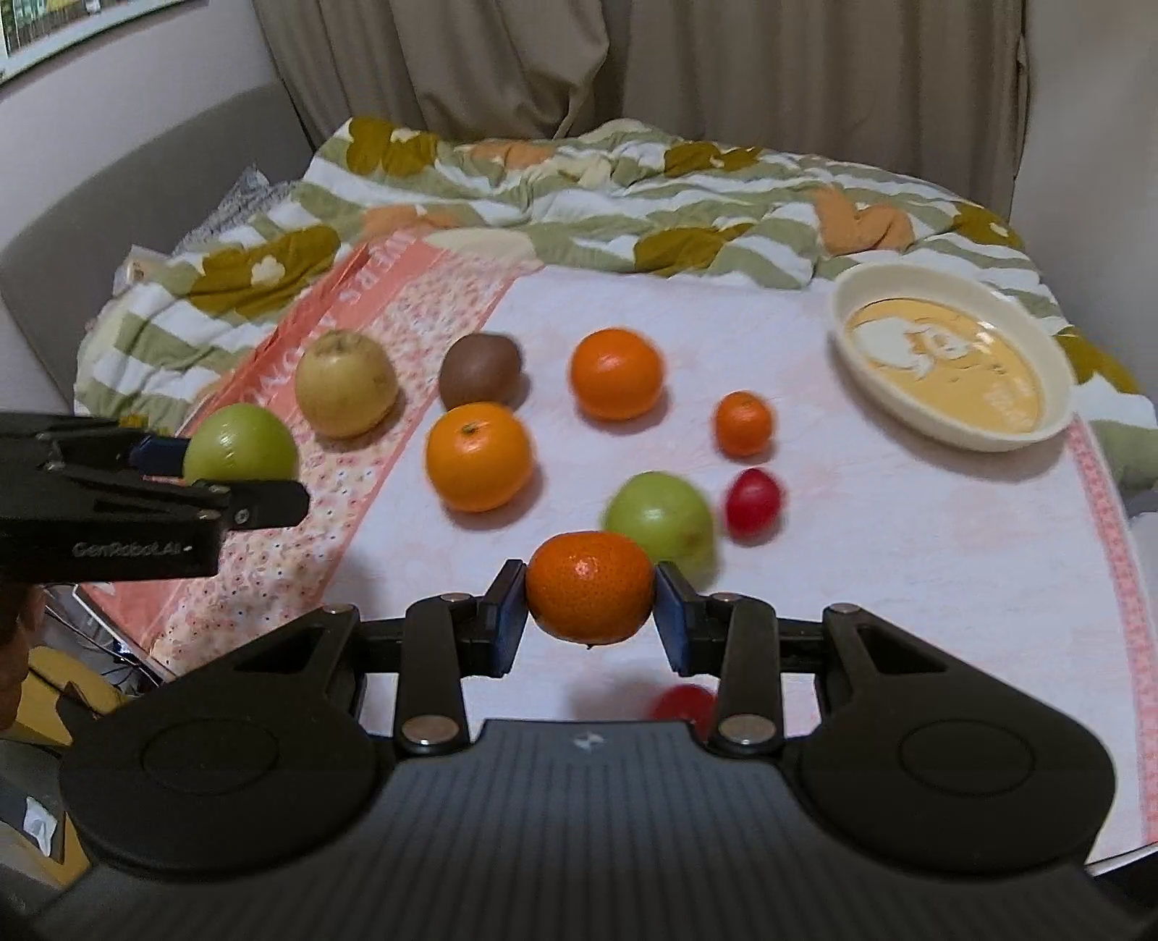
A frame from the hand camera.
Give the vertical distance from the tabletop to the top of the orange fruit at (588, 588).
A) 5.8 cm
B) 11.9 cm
B
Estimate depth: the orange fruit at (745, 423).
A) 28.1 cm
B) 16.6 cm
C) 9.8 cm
A
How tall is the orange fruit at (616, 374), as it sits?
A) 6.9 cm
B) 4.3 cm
B
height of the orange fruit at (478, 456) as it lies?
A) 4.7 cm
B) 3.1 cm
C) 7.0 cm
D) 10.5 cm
A
